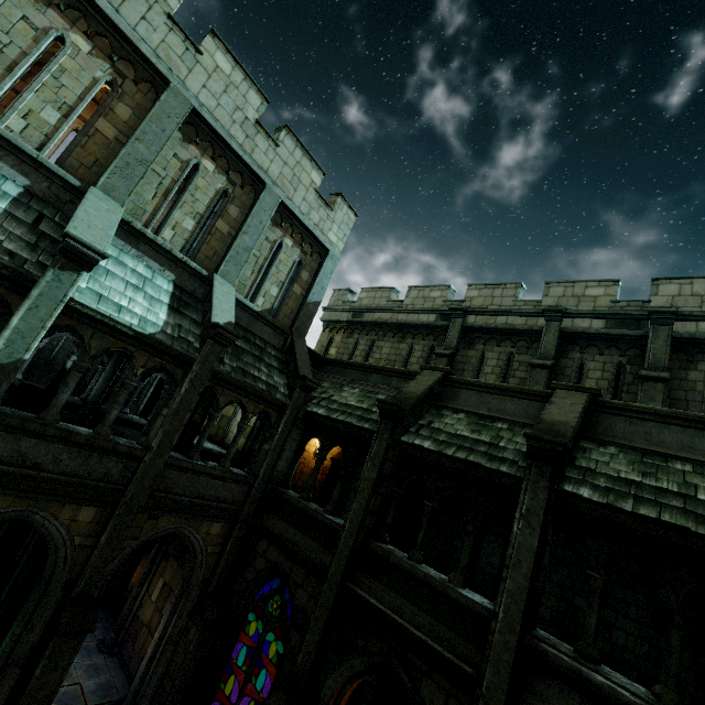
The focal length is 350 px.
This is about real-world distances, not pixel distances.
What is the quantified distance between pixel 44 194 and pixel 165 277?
2727mm

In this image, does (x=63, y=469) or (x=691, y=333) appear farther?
(x=691, y=333)

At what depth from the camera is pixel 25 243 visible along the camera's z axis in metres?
6.37

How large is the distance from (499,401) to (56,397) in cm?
986

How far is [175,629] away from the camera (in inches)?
356

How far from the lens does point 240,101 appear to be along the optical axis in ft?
32.8

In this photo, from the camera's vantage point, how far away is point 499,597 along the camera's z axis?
596cm

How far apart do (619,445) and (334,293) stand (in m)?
15.5

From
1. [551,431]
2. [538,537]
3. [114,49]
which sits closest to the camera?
[538,537]

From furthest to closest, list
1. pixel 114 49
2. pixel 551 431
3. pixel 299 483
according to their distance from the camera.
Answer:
pixel 299 483 > pixel 114 49 > pixel 551 431

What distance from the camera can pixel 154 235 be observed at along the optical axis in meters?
8.78

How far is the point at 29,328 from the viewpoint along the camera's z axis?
6.16 metres

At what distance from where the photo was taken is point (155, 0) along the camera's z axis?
8.25 meters

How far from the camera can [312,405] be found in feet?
36.3

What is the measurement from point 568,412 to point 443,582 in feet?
14.0

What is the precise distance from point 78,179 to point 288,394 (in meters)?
7.22

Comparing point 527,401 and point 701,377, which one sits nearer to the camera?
point 527,401

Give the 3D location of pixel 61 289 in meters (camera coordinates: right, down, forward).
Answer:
(-5.32, -1.16, 6.43)

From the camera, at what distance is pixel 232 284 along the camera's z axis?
407 inches

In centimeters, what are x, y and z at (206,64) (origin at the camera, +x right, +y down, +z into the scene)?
(-382, -754, 923)

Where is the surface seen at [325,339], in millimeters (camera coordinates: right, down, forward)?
(-1471, -691, 19219)

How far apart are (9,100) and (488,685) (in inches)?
646
